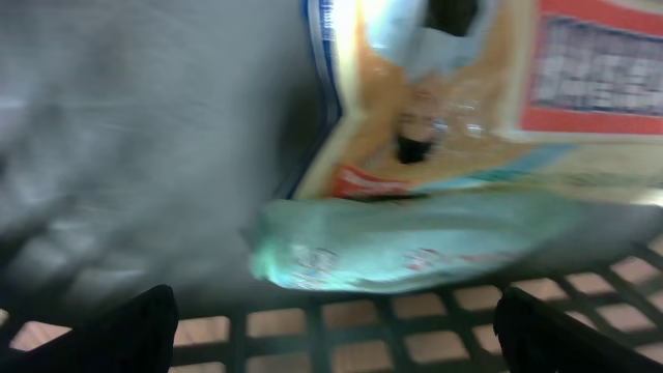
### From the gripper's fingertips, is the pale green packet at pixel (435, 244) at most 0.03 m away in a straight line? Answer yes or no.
no

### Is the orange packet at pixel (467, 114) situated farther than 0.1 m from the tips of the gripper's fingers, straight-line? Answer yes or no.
no

